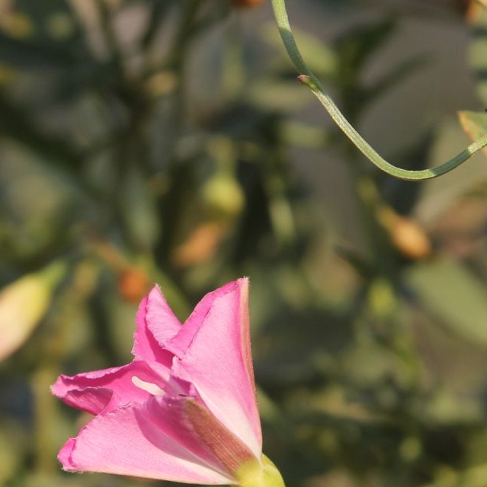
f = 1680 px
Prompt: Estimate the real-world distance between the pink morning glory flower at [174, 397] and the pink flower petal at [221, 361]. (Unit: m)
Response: Straight-line distance, the pink morning glory flower at [174, 397] to the pink flower petal at [221, 361]: 0.006 m.

